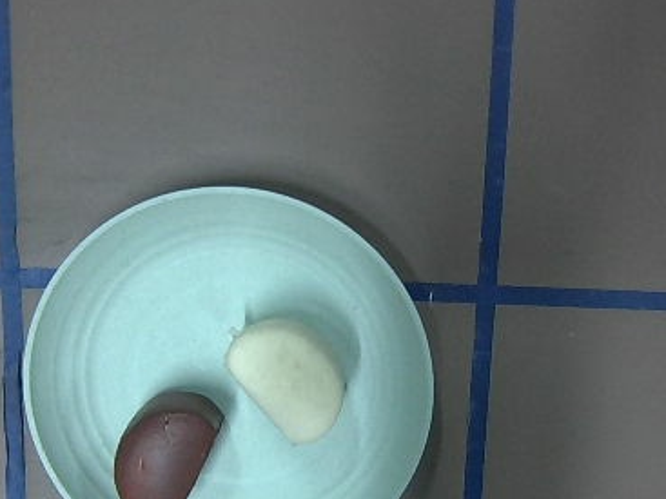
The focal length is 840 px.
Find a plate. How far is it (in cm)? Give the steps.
Position in the image: (142, 311)
Endpoints: (24, 383), (432, 383)
Apparent size = 432 − 24 = 408 px
Physical size ≈ 20.0 cm
Depth = focal length × physical size / apparent size = 840 × 20.0 / 408 = 41.2 cm
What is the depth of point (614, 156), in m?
0.43
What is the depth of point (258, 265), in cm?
42.5
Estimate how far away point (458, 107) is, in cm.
41.8
